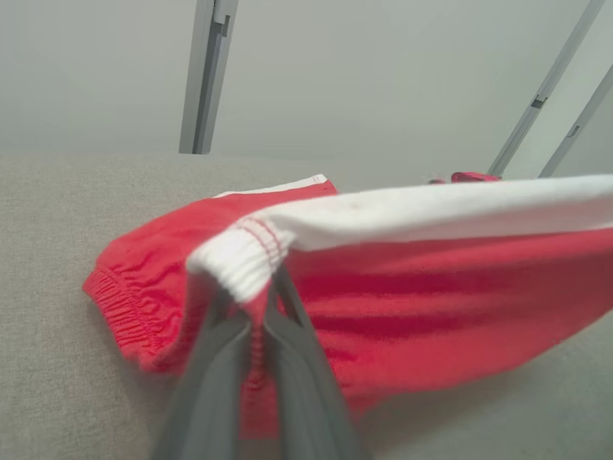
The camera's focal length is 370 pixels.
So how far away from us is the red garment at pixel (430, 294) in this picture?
About 14.5 centimeters.
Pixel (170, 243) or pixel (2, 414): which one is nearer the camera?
The nearer one is pixel (2, 414).
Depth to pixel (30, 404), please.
Roughly 15.8 centimeters.
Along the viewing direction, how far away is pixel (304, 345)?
The depth is 7.4 centimeters.
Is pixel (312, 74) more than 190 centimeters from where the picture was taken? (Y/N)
N
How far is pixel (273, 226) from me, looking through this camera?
The depth is 9.1 centimeters.
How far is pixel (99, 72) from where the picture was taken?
54.9 centimeters.
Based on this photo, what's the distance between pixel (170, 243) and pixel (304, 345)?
18.8 centimeters or so.
